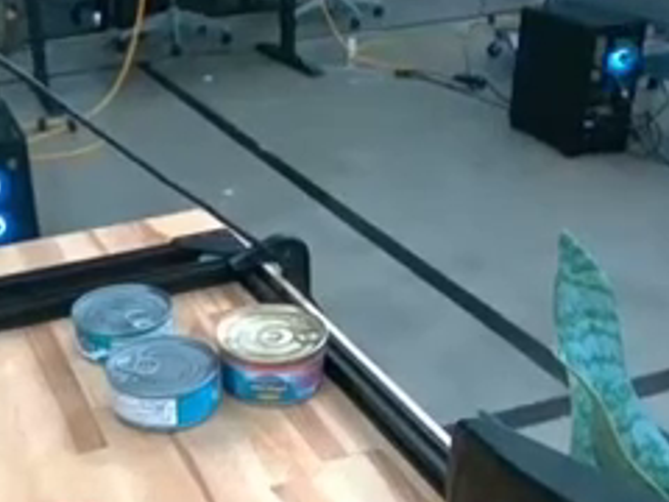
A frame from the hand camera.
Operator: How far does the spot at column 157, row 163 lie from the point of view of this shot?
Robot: ~3.767 meters
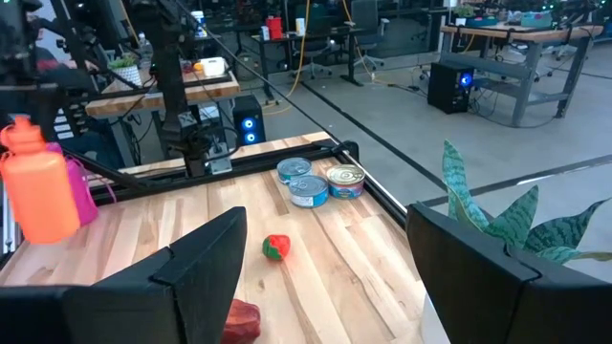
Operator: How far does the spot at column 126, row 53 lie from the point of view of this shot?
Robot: ~1.845 meters
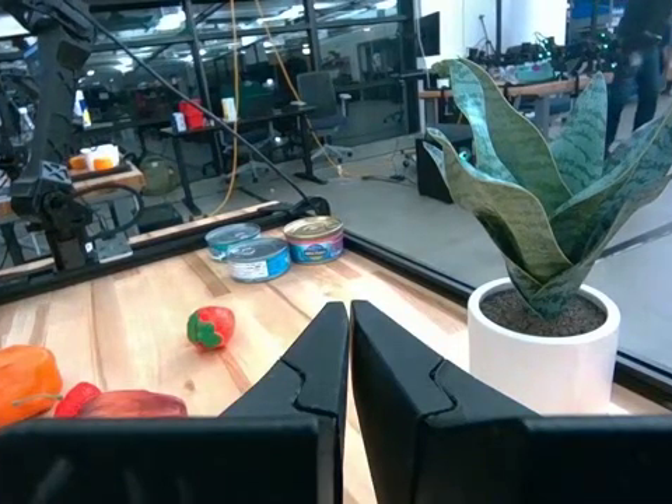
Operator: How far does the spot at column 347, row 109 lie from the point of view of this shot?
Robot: ~5.376 meters
